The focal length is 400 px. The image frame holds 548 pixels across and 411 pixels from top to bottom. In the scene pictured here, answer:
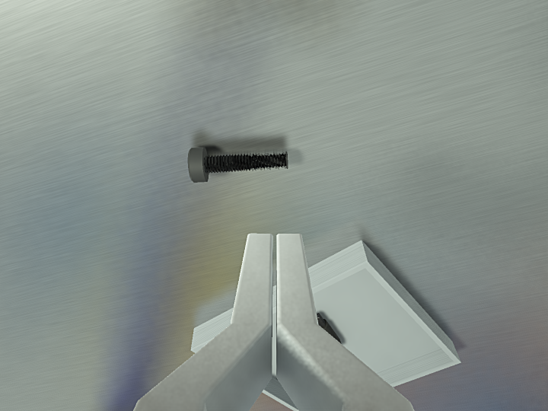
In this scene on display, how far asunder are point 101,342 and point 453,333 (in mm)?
300

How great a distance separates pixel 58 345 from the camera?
0.341 meters

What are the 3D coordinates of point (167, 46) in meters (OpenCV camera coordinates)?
(-0.050, -0.075, 0.189)

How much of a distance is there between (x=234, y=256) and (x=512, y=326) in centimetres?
24.7

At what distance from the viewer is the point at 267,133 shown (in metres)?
0.219

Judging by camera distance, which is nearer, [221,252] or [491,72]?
[491,72]

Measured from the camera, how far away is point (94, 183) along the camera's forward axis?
0.776 feet

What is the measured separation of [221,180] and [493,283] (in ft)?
0.724

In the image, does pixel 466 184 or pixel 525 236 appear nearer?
pixel 466 184

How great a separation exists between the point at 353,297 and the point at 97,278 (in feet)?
0.619

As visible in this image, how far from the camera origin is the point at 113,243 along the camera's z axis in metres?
0.267

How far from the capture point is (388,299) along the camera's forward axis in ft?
1.010

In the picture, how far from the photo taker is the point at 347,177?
0.239 m

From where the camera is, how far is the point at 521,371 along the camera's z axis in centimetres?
38.7

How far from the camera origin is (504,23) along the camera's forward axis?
0.611ft

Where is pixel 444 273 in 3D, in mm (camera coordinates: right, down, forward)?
(125, 50, 295)

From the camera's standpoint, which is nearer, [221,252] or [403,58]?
[403,58]
